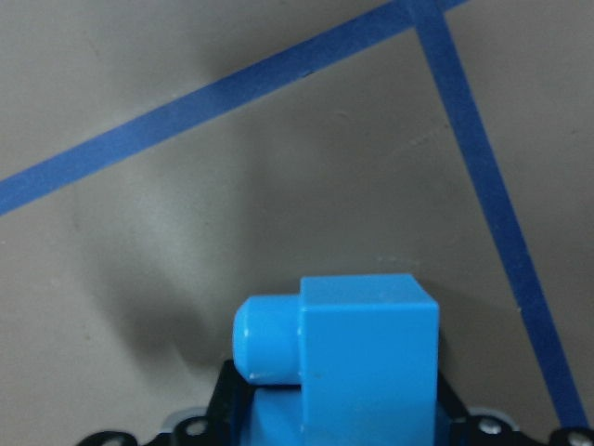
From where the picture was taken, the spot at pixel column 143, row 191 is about 6 inches away.
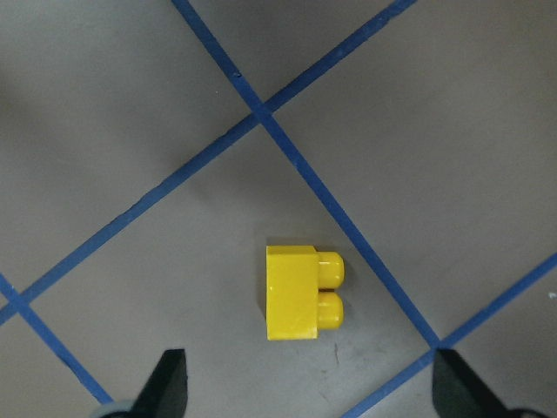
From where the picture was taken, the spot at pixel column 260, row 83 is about 12 inches away.
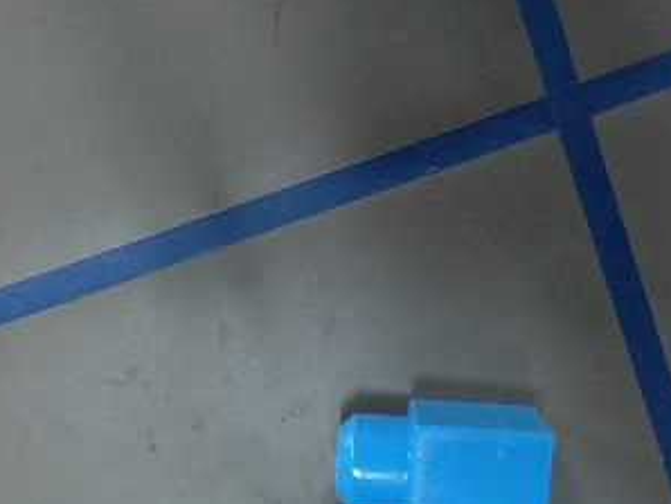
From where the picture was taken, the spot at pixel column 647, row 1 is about 11 inches away.
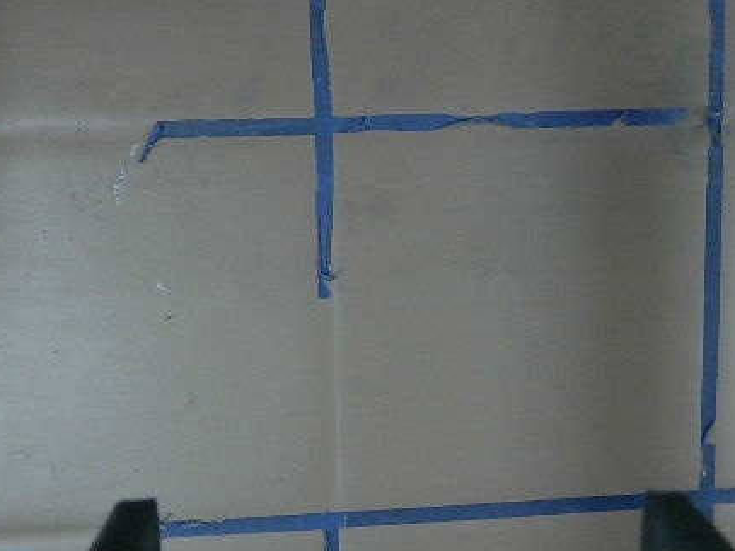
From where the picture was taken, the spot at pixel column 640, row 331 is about 20 inches away.
